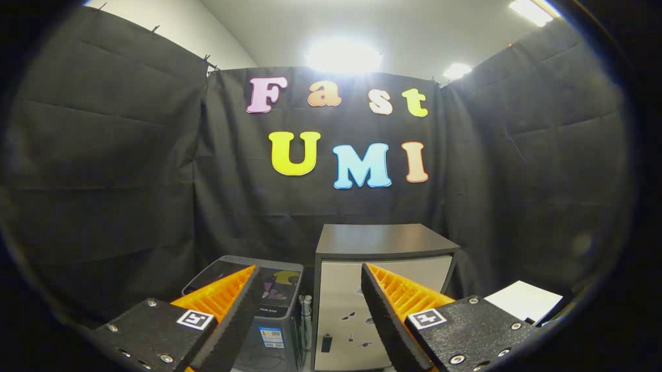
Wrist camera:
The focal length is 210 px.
(1) From the camera's point of view, is the cabinet at 381,261 more than 0.3m away? True or false?
Solution: true
(2) Is the gap between the camera and the surface at 328,68 smaller than 0.7m? True or false?
Solution: false
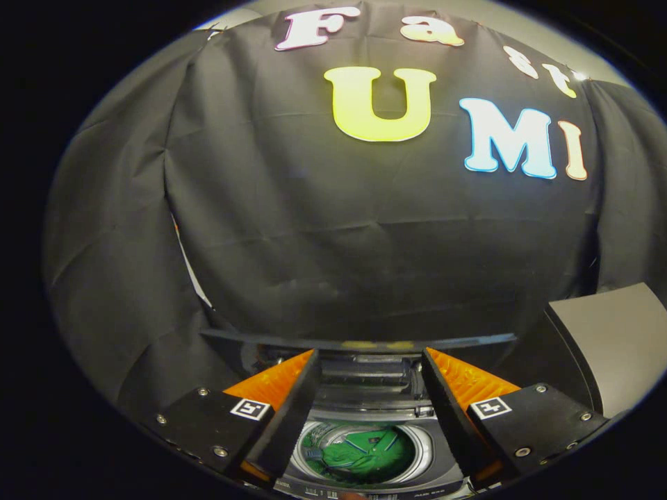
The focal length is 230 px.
(3) From the camera's point of view, is the surface at 199,268 more than 0.2m away? True or false?
Solution: true
(4) Is the gap between the camera and the surface at 552,156 smaller than 0.3m? True or false?
Solution: false
